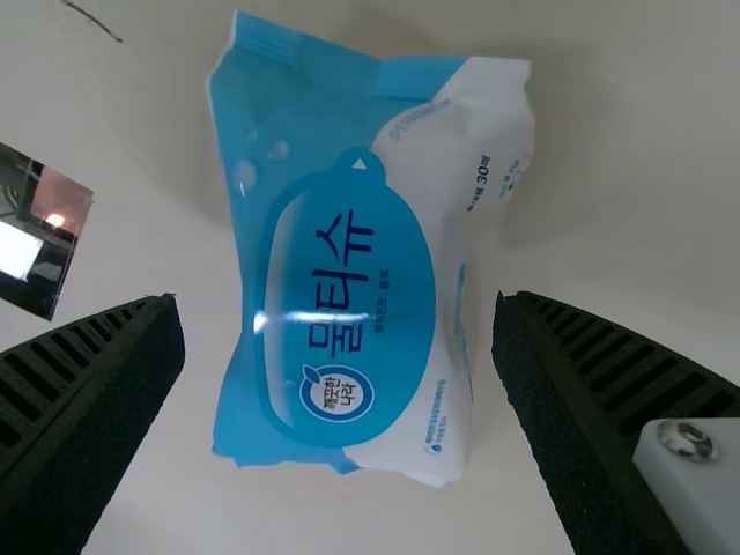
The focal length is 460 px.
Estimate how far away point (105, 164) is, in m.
0.167
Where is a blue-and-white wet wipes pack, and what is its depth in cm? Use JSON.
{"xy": [368, 167], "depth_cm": 11.4}
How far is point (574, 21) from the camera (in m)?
0.146
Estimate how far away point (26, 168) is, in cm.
17.0
